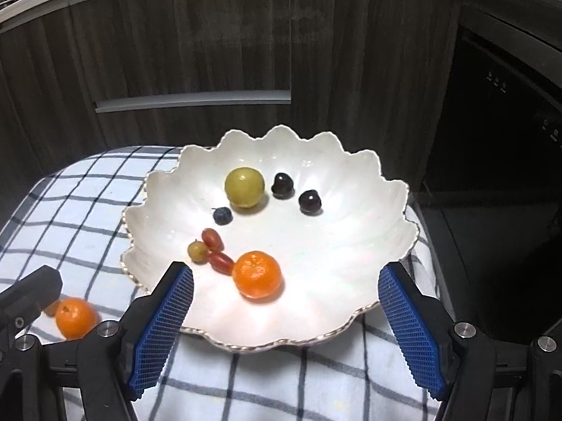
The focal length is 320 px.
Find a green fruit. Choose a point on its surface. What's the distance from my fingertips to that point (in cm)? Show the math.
Where the fingertips would meet: pixel (288, 266), depth ≈ 12.9 cm
Green fruit: pixel (245, 188), depth ≈ 35.4 cm
Forward = object depth − fingertip depth = 35.4 − 12.9 = 22.5 cm
Right of the fingertips ≈ -4.7 cm
Down from the fingertips ≈ -2.7 cm
Straight-line distance = √(forward² + right² + down²) = √(22.5² + (-4.7)² + (-2.7)²) = 23.1 cm
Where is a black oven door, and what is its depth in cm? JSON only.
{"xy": [536, 185], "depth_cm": 38.5}
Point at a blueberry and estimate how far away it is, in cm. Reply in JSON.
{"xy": [221, 215], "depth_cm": 35.4}
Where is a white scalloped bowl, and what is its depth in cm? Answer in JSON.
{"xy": [332, 287], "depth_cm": 28.7}
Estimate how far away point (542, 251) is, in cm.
36.0
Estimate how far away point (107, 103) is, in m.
0.799
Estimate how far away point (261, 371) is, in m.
0.230
